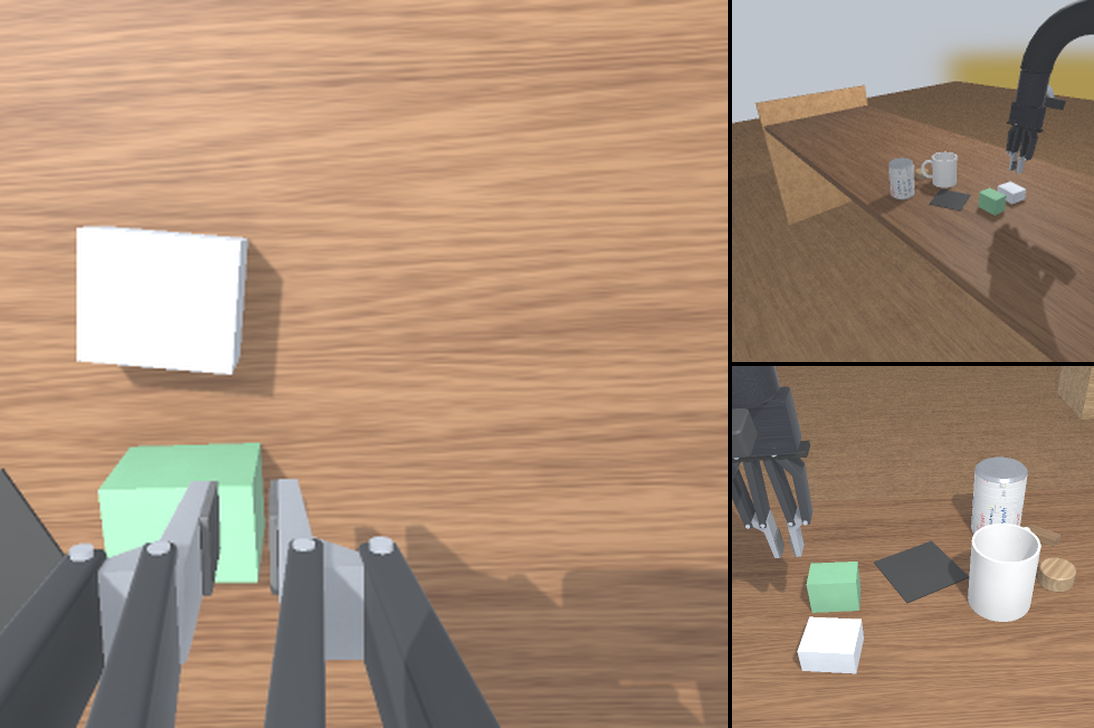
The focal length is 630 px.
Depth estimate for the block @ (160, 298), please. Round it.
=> Around 23 centimetres.
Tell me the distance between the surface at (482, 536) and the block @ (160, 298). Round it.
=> Around 18 centimetres.
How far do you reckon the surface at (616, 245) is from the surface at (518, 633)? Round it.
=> Around 19 centimetres.
